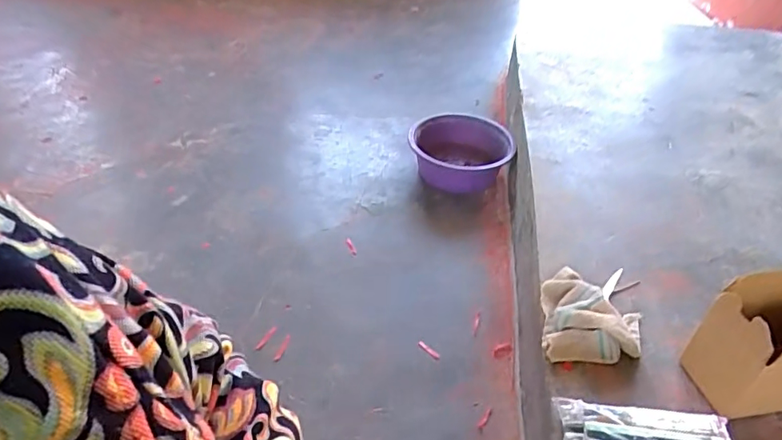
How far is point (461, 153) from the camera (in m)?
1.311
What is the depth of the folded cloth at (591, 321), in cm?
80.9
